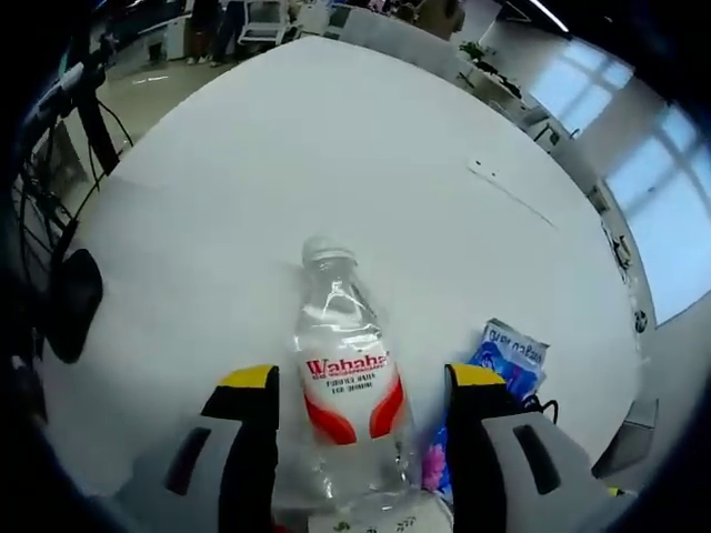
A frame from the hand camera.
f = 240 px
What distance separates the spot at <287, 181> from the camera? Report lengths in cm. roughly 19.3 cm
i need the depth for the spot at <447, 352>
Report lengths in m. roughly 0.171 m
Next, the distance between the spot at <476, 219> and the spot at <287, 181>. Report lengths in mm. roughly 216 mm
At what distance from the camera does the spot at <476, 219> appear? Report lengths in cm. roughly 25.8 cm
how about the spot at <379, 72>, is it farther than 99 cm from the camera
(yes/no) no
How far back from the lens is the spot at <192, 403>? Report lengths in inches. roughly 3.9 in
